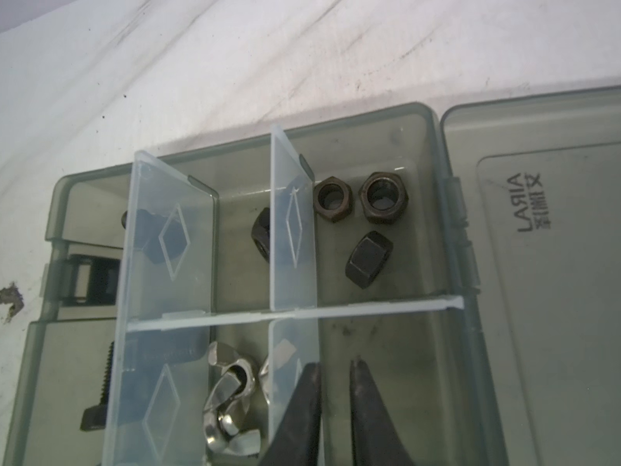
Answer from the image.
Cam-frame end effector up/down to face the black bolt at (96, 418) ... Down.
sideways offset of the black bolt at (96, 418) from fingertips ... 11.8 cm left.
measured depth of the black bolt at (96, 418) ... 13.2 cm.
